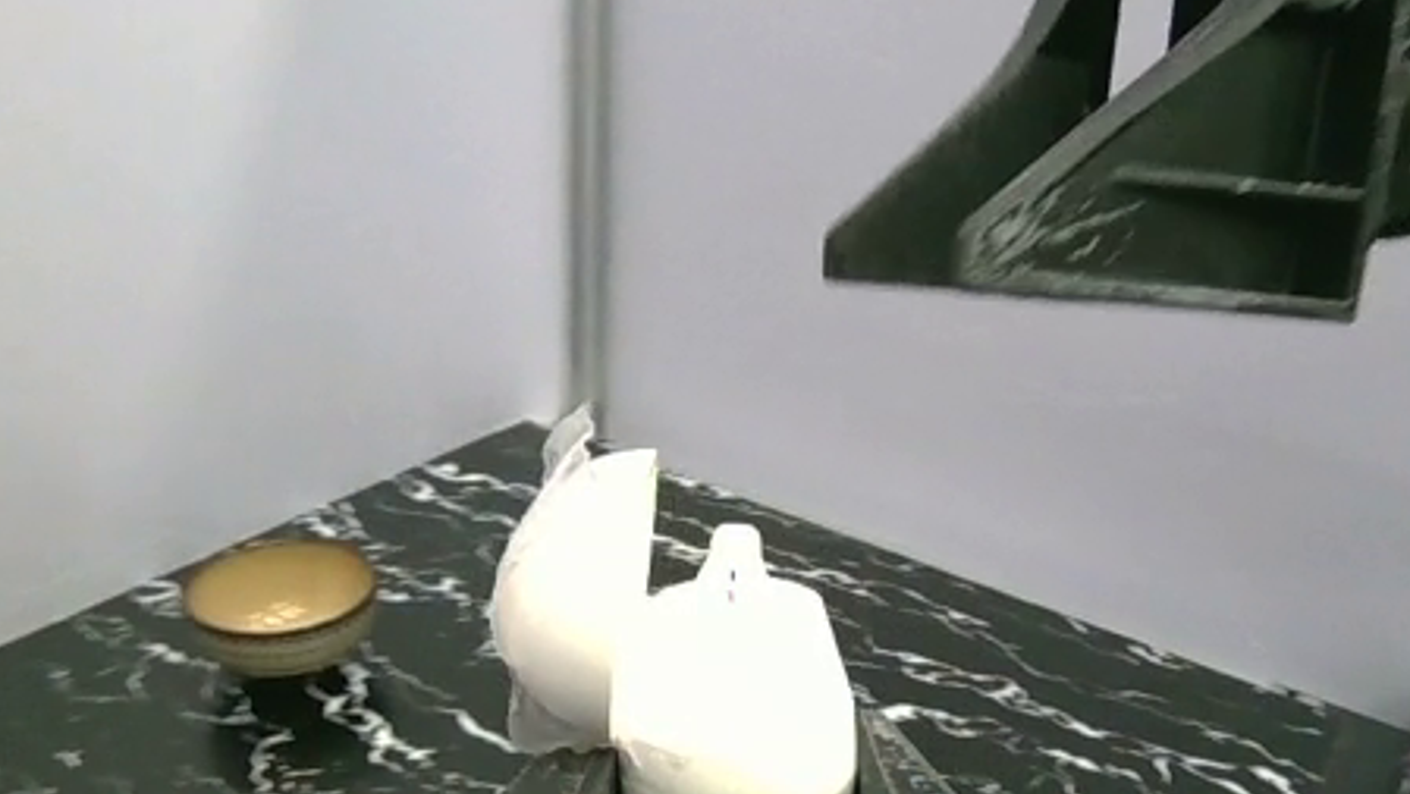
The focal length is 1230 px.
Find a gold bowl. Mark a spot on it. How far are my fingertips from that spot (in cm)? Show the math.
Where the fingertips would meet: pixel (736, 735), depth ≈ 14.9 cm
Gold bowl: pixel (284, 610), depth ≈ 73.2 cm
Forward = object depth - fingertip depth = 73.2 - 14.9 = 58.3 cm
Right of the fingertips ≈ -27.8 cm
Down from the fingertips ≈ 0.1 cm
Distance = √(forward² + right² + down²) = √(58.3² + (-27.8)² + 0.1²) = 64.6 cm
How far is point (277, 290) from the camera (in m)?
0.830
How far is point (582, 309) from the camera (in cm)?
107.9
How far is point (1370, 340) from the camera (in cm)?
75.3
